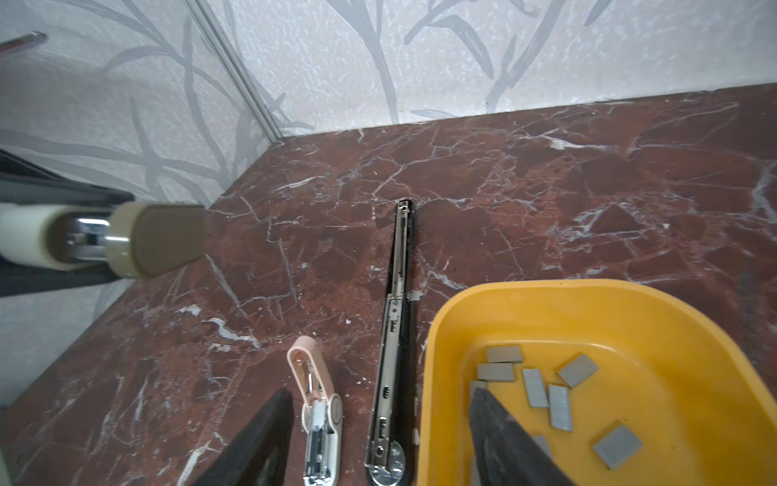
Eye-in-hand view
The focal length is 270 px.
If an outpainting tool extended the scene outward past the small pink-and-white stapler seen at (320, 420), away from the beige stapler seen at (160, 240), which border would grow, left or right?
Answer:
Right
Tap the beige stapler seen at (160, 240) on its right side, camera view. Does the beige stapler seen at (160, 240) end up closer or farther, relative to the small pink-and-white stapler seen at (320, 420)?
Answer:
Farther
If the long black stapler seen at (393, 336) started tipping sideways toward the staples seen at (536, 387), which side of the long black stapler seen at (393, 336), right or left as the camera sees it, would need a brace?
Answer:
Right
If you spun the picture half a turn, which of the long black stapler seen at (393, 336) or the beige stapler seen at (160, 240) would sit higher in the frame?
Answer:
The long black stapler
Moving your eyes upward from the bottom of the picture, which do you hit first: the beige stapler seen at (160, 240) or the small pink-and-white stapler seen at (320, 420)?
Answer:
The small pink-and-white stapler
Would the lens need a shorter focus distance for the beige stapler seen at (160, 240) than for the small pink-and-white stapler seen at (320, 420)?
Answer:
Yes
